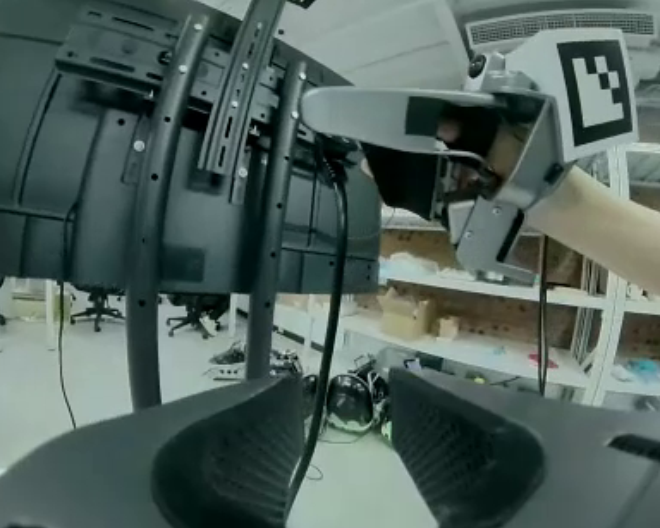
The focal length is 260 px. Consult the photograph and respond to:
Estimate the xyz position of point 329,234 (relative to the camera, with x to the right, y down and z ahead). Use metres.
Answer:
(-0.002, -0.078, 0.687)

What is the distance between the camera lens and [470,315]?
1983 millimetres

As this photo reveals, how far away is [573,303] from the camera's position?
107.0 centimetres

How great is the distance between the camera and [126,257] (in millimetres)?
341

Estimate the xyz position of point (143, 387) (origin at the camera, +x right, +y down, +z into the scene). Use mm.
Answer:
(-294, 197, 345)

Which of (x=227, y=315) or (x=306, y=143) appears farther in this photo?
(x=227, y=315)

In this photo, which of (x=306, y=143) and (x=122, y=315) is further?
(x=122, y=315)

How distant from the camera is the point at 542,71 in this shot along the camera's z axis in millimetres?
89

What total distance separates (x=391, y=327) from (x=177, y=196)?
1.536m

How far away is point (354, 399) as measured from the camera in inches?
57.12

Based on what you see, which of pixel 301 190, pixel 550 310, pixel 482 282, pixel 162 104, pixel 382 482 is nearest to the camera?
pixel 162 104

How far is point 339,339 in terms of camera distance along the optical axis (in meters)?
2.697

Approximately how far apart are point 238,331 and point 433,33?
3.618 meters

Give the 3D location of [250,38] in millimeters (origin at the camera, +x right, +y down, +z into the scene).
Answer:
(-170, -463, 422)

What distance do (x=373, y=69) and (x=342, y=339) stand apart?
2.745 metres

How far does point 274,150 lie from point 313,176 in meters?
0.205

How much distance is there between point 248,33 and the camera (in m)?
0.417

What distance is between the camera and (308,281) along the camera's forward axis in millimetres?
628

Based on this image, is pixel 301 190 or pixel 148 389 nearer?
pixel 148 389

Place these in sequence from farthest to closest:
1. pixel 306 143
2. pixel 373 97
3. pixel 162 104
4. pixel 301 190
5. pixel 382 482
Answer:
pixel 382 482
pixel 301 190
pixel 306 143
pixel 162 104
pixel 373 97

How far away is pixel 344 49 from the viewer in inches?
75.23

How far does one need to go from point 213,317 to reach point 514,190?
125.60 inches

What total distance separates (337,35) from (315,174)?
2013 millimetres
